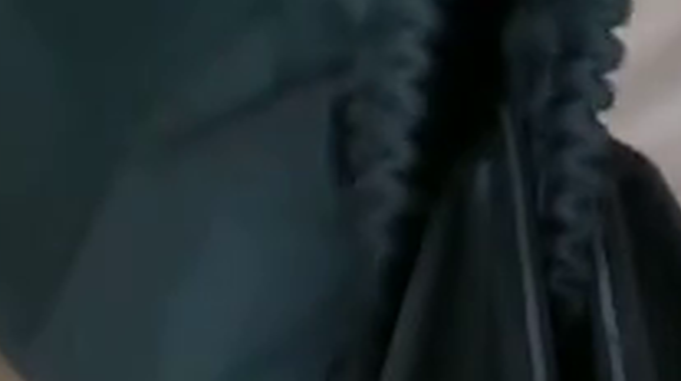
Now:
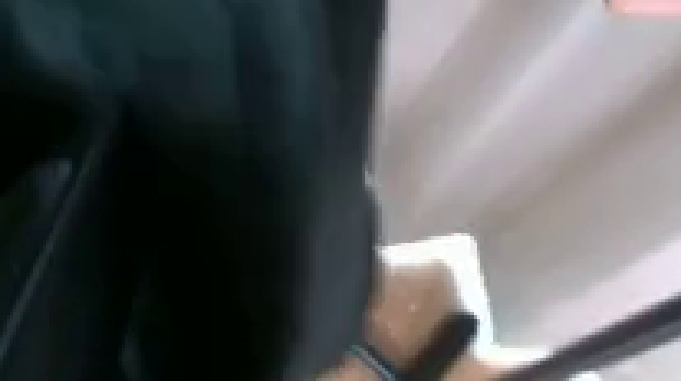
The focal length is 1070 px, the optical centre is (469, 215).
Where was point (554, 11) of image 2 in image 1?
out of view
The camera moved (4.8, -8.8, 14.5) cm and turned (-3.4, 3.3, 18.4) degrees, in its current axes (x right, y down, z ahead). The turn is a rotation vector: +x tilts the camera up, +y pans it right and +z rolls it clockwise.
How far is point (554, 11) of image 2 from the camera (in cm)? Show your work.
Same point in image 1: out of view, so can't triangulate
Depth ~ 76.8 cm
